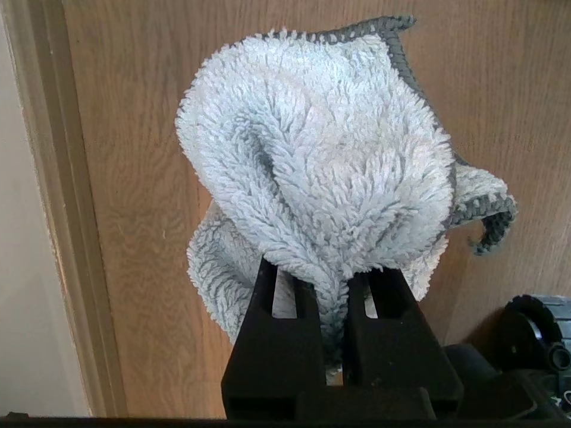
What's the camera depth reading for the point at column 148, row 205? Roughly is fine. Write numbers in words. Five hundred millimetres
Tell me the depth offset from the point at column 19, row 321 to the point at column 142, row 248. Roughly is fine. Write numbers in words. One hundred twenty-four millimetres
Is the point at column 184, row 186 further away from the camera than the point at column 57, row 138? Yes
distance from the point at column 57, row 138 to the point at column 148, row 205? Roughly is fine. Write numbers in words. One hundred twenty-nine millimetres
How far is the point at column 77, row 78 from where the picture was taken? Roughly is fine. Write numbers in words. Four hundred thirty-five millimetres
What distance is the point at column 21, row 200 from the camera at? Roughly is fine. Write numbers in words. Three hundred eighty-five millimetres
